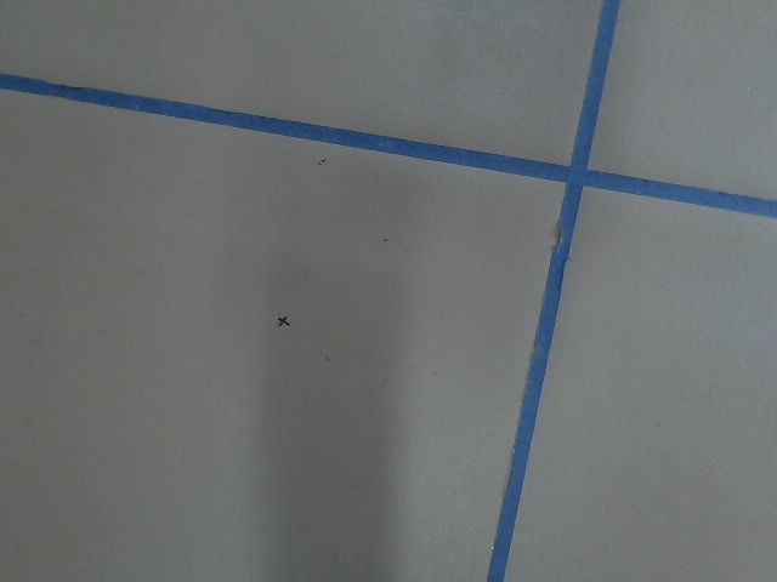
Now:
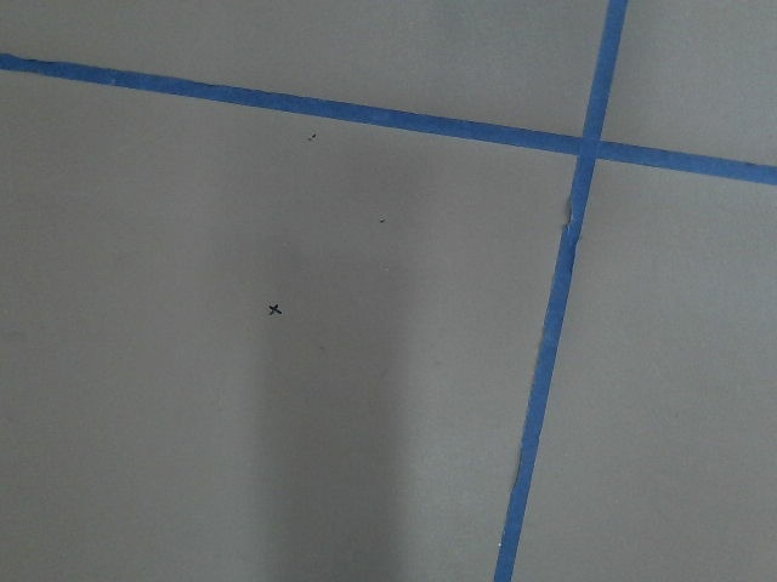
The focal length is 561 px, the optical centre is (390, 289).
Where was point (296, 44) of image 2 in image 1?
[309, 76]
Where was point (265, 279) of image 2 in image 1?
[274, 293]
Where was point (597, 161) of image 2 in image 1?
[584, 188]
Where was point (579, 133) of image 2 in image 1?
[568, 163]
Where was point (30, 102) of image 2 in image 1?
[58, 124]
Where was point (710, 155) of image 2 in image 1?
[687, 185]
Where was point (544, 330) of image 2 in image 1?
[535, 343]
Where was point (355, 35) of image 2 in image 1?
[363, 70]
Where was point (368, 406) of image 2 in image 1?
[369, 414]
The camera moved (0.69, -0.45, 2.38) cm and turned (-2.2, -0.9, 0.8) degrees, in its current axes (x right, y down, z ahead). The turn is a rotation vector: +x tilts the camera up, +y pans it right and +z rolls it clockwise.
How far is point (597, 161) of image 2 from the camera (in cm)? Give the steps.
Match in image 1: (584, 188)
Lens distortion: small
Without the rotation = (584, 188) rotated by (2.2, 0.9, -0.8) degrees = (594, 162)
Shift in x = 594 - 597 = -3 px, too small to triangulate
Depth by eye ≈ 32.1 cm
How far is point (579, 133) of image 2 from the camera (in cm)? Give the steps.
Match in image 1: (568, 163)
Lens distortion: small
Without the rotation = (568, 163) rotated by (2.2, 0.9, -0.8) degrees = (578, 137)
Shift in y = 137 - 133 = 4 px, too small to triangulate
Depth by eye ≈ 32.1 cm
